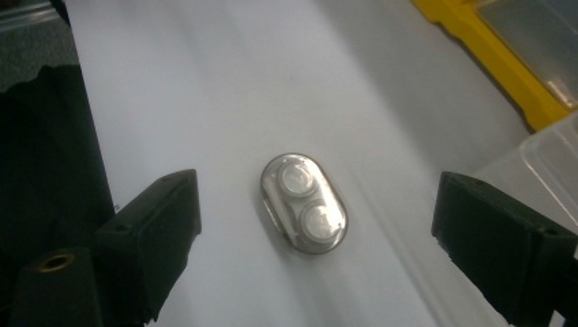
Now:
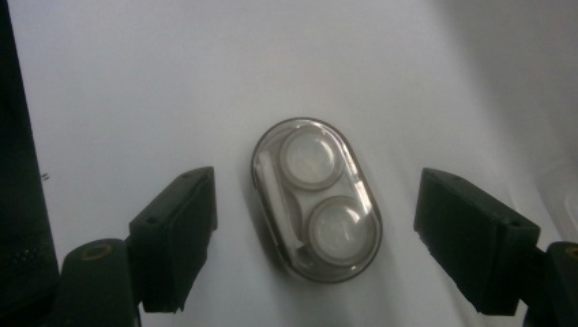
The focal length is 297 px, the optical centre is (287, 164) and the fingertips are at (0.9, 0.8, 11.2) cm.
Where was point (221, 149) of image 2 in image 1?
[238, 179]
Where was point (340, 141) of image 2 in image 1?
[315, 166]
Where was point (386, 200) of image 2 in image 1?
[350, 203]
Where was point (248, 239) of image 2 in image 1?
[260, 237]
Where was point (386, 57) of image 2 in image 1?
[341, 113]
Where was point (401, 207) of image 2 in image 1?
[362, 208]
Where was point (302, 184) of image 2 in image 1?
[293, 194]
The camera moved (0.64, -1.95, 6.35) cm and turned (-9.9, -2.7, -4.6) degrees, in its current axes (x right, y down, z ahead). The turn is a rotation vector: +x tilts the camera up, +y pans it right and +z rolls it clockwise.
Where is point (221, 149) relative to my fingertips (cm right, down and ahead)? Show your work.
Same point in image 1: (238, 179)
Lens distortion: small
With the camera's turn undone = (238, 179) rotated by (9.9, 2.7, 4.6) degrees = (253, 124)
Disparity in x = 253 - 221 = 32 px
Pixels from centre = 253 - 287 = -34 px
Depth = (focal length * move right - pixels from centre * move ahead) / disparity = (297 * 0.64 - (-34) * 6.35) / 32 = (190.08 - (-215.9)) / 32 = 405.98 / 32 = 12.7 cm
Right of the camera = (x - centre x) * depth / focal length = (221 - 287) * 12.7 / 297 = -2.8 cm
Down from the camera = (y - centre y) * depth / focal length = (149 - 164) * 12.7 / 297 = -0.6 cm
From the fingertips = (right, down, depth) - fingertips = (-2.8, -0.6, 12.7) - (0.9, 0.8, 11.2) = (-3.7, -1.4, 1.5) cm
Would the fingertips close on that exact spot? no
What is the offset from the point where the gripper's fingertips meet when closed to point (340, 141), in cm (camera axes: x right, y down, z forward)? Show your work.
Same point in image 1: (315, 166)
Lens distortion: small
With the camera's turn undone = (315, 166) rotated by (9.9, 2.7, 4.6) degrees = (332, 117)
Disparity in y = 117 - 141 = -24 px
Pixels from centre = 117 - 164 = -47 px
Depth = (focal length * move down - pixels from centre * move ahead) / disparity = (297 * (-1.95) - (-47) * 6.35) / (-24) = (-579.15 - (-298.45)) / (-24) = -280.7 / (-24) = 11.7 cm
Right of the camera = (x - centre x) * depth / focal length = (340 - 287) * 11.7 / 297 = 2.1 cm
Down from the camera = (y - centre y) * depth / focal length = (141 - 164) * 11.7 / 297 = -0.9 cm
From the fingertips = (right, down, depth) - fingertips = (2.1, -0.9, 11.7) - (0.9, 0.8, 11.2) = (1.2, -1.7, 0.5) cm
Would the fingertips close on that exact spot? maybe
